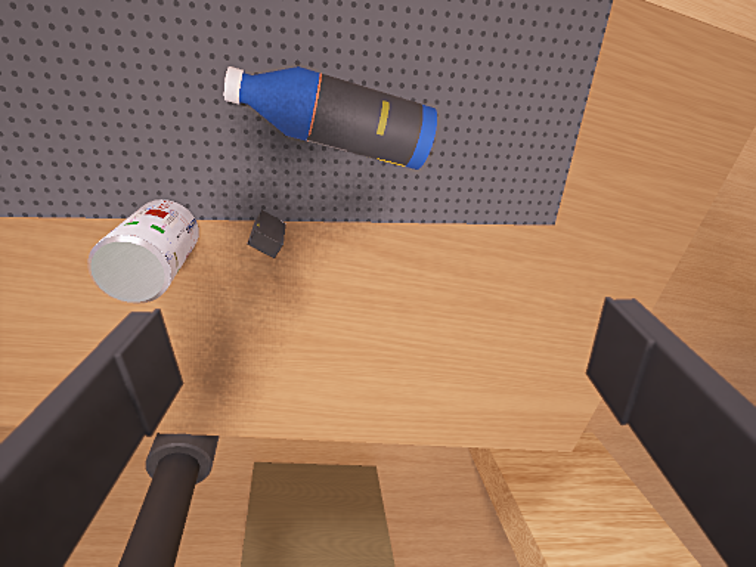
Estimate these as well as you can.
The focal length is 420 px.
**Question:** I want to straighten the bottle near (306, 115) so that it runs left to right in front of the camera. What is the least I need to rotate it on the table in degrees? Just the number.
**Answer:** 16

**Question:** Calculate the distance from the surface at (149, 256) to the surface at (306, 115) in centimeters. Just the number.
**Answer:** 18.6

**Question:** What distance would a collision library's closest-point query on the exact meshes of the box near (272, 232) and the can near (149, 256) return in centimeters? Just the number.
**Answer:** 6.1

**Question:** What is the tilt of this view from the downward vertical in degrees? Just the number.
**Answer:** 28

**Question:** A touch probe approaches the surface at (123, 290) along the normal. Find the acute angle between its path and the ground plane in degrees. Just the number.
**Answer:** 89

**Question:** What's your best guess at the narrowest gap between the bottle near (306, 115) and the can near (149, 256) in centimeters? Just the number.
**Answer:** 12.5

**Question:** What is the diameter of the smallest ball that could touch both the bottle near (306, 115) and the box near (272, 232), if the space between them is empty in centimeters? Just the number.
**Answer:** 9.1

